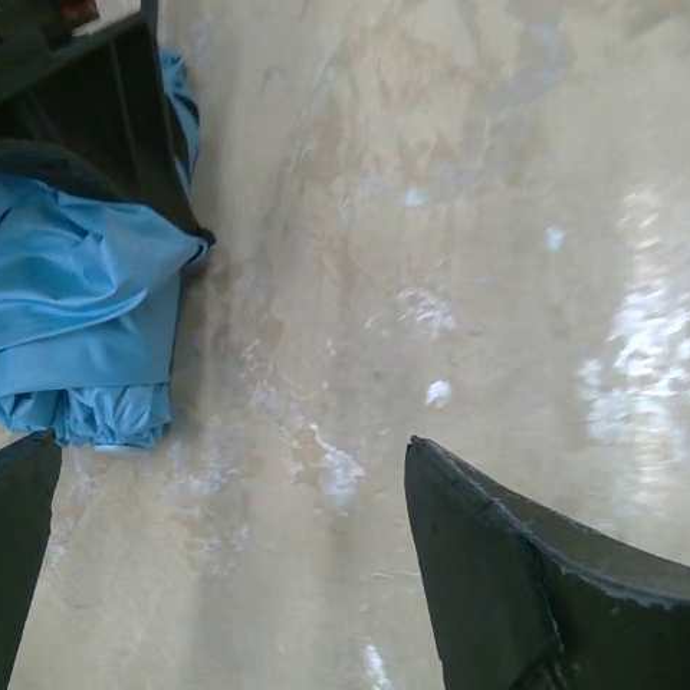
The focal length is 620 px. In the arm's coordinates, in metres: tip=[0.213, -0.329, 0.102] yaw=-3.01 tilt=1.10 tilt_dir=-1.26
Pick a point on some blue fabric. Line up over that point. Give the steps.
Blue fabric: pixel (42, 348)
Going straight down, the gripper lands at: (316, 467)
Gap right in the picture ≈ -0.069 m
Gap up in the picture ≈ 0.033 m
Picture right, in the arm's axes = (cos(yaw), sin(yaw)) = (cos(-3.01), sin(-3.01)) = (-0.991, -0.131)
Picture up, in the arm's axes = (-sin(yaw), cos(yaw)) = (0.131, -0.991)
Move = gap right × picture right + gap up × picture up = -0.069 × (-0.991, -0.131) + 0.033 × (0.131, -0.991) = (0.073, -0.024) m
New position = tip + move = (0.213, -0.329) + (0.073, -0.024) = (0.286, -0.353) m
Length of the move = √(0.073² + (-0.024)²) = 0.077 m
Lined up already (within 0.02 m)? 0.077 ≥ 0.02, so no
